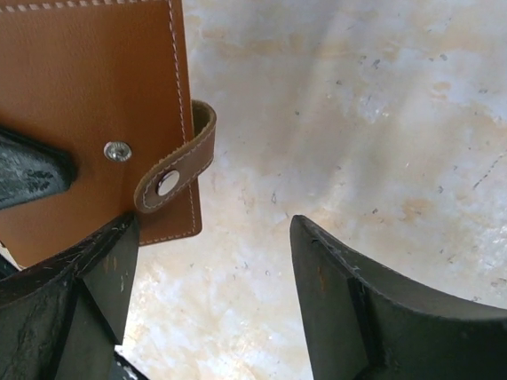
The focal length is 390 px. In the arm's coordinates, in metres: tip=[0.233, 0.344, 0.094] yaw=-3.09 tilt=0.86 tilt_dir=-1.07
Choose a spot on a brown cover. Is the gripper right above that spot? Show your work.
Brown cover: pixel (52, 55)
Spot straight below the gripper: (275, 191)
Offset right in the picture ~ -0.018 m
Offset up in the picture ~ 0.056 m
Picture right, in the arm's axes = (cos(yaw), sin(yaw)) = (cos(-3.09), sin(-3.09)) = (-0.999, -0.052)
Picture up, in the arm's axes = (-sin(yaw), cos(yaw)) = (0.052, -0.999)
Move = offset right * picture right + offset up * picture up = -0.018 * (-0.999, -0.052) + 0.056 * (0.052, -0.999) = (0.021, -0.055) m
Goal = tip + move = (0.233, 0.344) + (0.021, -0.055) = (0.254, 0.289) m
Distance to move = sqrt(0.021**2 + (-0.055)**2) = 0.059 m
Lined up (within 0.02 m)? 0.059 >= 0.02, so no
